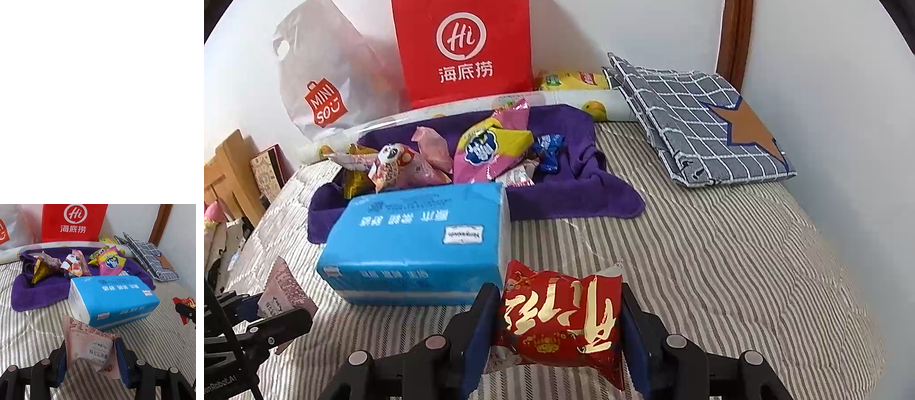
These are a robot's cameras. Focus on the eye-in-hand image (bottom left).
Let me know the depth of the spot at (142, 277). 32.9 centimetres
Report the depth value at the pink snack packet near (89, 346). 9.7 centimetres
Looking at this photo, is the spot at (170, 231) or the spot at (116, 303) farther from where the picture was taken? the spot at (170, 231)
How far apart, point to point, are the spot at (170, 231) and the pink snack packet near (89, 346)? 83.0 centimetres
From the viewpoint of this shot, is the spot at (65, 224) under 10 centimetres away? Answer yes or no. no
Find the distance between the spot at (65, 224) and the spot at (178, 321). 47.9 centimetres
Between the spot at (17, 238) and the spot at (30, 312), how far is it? 27.4 centimetres
